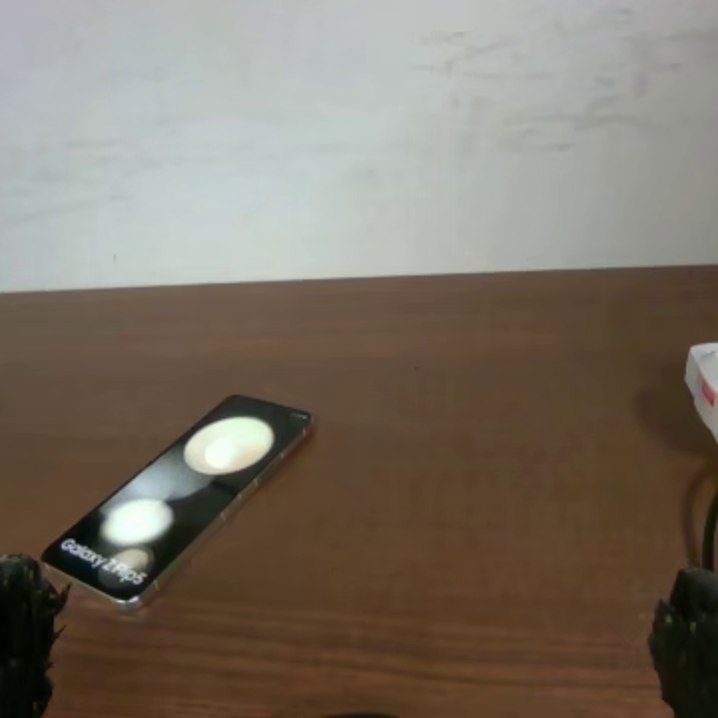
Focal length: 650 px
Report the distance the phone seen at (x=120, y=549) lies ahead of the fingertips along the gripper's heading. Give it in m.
About 0.191m.
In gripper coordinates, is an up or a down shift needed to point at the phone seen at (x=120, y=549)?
Go down.
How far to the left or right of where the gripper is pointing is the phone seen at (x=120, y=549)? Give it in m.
Something like 0.127m left.
